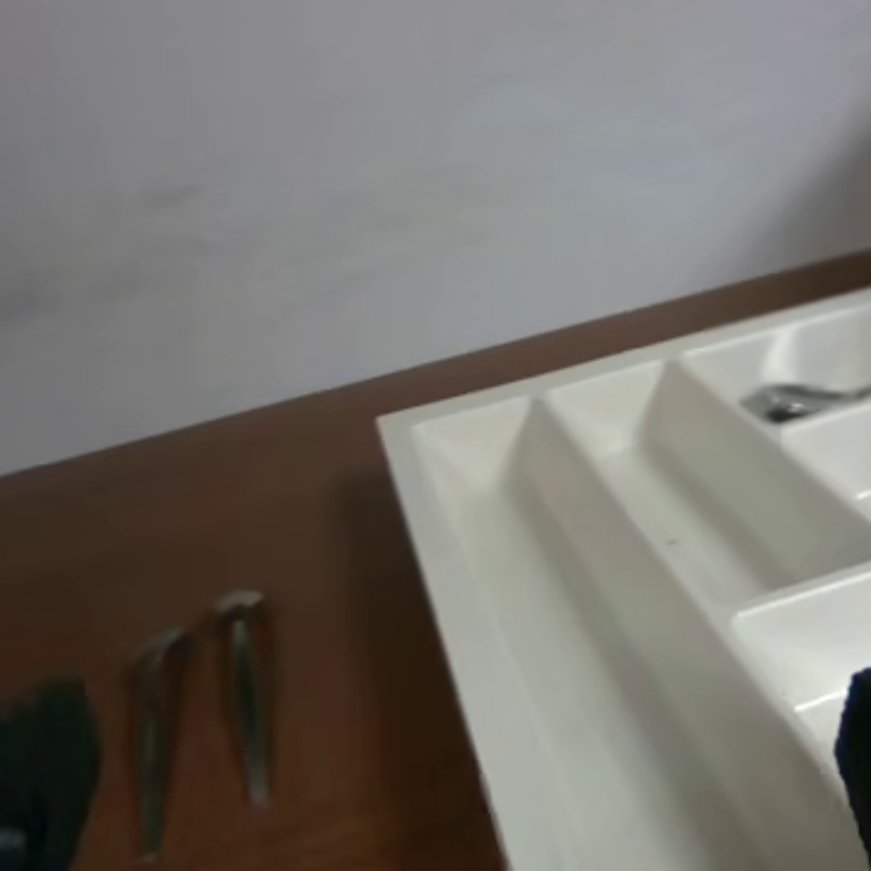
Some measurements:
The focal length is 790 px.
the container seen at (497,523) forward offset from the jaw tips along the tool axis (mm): 290
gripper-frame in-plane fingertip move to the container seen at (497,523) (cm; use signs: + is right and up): 1.2, -15.7
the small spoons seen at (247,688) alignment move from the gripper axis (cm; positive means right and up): -10.2, -18.5
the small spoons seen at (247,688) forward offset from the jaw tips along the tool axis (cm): 19.6
